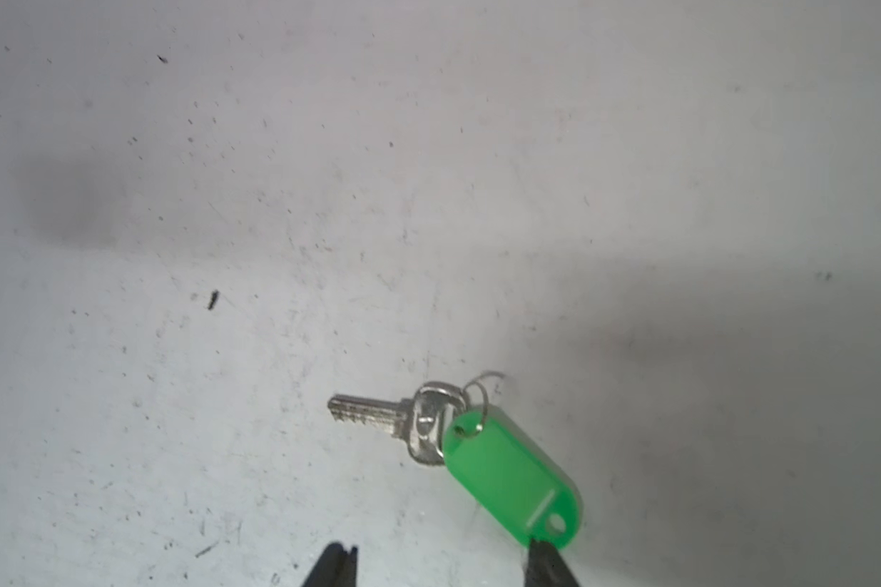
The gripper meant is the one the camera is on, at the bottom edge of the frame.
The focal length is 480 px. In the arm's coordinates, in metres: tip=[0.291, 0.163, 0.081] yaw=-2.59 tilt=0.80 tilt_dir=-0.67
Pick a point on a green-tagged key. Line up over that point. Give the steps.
Green-tagged key: at (500, 462)
Spot straight below the gripper: (500, 515)
Gap right in the image ≈ 0.001 m
Gap up in the image ≈ 0.015 m
Image right, in the arm's axes = (cos(yaw), sin(yaw)) = (cos(-2.59), sin(-2.59)) = (-0.852, -0.524)
Image up, in the arm's axes = (-sin(yaw), cos(yaw)) = (0.524, -0.852)
Move = gap right × image right + gap up × image up = 0.001 × (-0.852, -0.524) + 0.015 × (0.524, -0.852) = (0.007, -0.013) m
Target = tip + move = (0.291, 0.163) + (0.007, -0.013) = (0.298, 0.150) m
Length of the move = √(0.007² + (-0.013)²) = 0.015 m
Lined up to begin with (within 0.02 m)? 0.015 < 0.02, so yes
